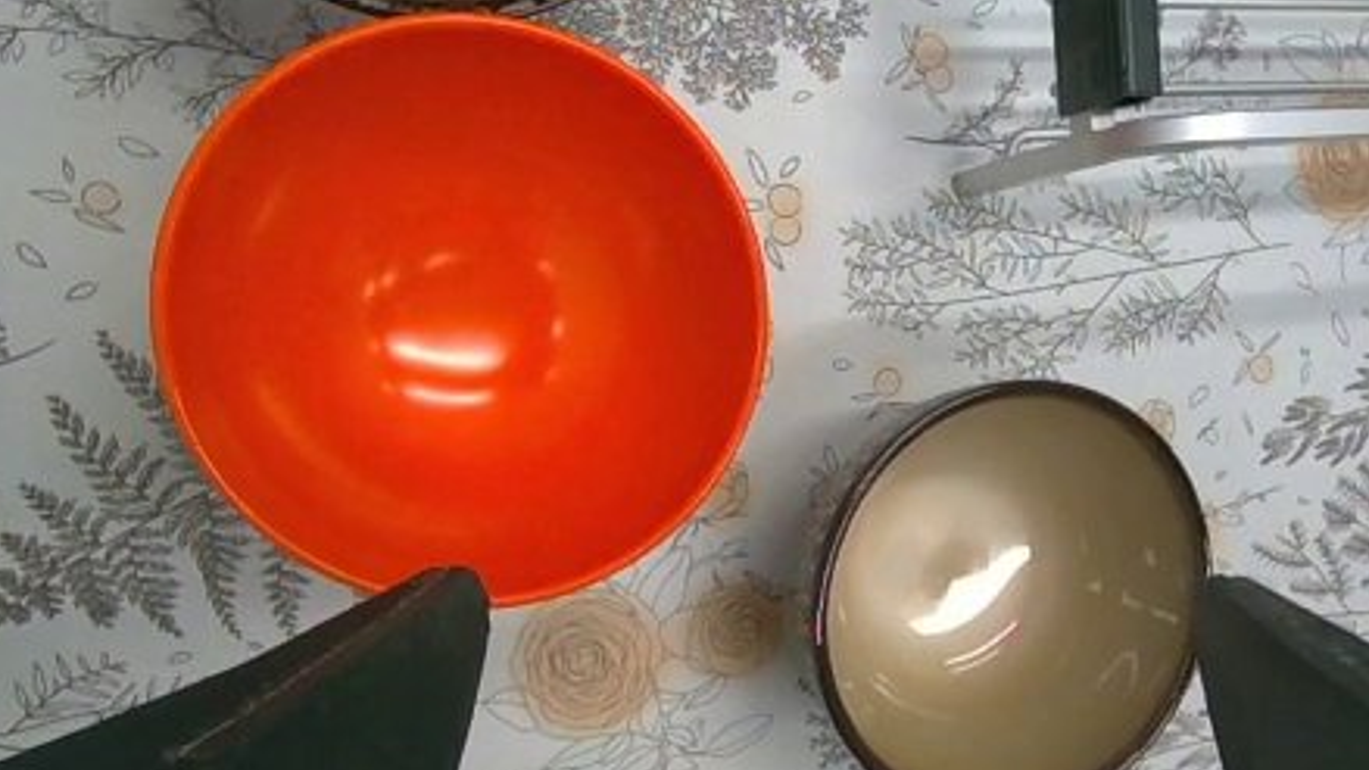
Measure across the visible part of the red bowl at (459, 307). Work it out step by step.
Real size ≈ 11.3 cm
Opposite edges: (151, 311), (768, 311)
Size in pixels = 768 − 151 = 617 px
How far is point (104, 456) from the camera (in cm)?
27.9
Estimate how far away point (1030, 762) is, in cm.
32.1
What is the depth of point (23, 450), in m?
0.274
